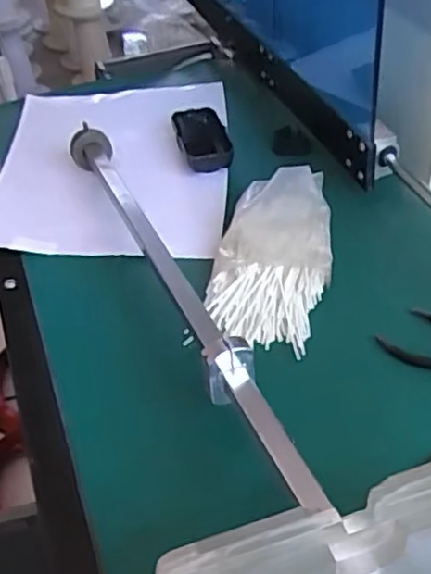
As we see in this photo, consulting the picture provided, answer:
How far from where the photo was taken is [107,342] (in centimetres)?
61.4

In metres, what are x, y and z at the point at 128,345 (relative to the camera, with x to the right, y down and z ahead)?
(-0.079, 0.058, 0.601)

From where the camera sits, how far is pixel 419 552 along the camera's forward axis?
0.970ft

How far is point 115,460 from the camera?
56.3 cm

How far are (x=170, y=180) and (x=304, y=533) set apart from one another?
0.543 metres

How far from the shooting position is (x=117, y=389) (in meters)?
0.589

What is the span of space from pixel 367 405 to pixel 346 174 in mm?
288

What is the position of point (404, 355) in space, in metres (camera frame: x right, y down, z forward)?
(0.149, 0.056, 0.501)

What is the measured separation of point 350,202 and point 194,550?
470 millimetres

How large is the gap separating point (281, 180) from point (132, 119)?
0.325 m

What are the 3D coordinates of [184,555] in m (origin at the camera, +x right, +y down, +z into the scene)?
(-0.014, 0.120, 0.273)

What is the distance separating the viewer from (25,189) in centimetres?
75.6

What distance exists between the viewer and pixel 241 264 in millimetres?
576

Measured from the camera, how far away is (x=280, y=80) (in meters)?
0.871

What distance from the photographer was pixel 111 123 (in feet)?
2.960

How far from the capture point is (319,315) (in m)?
0.552
